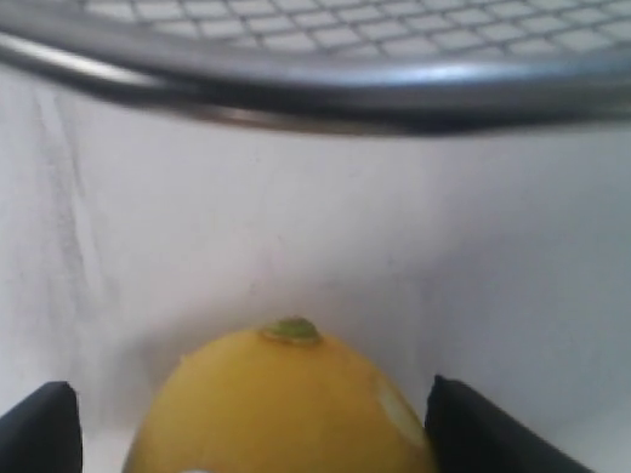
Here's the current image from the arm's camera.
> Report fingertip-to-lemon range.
Approx. 3.8 cm
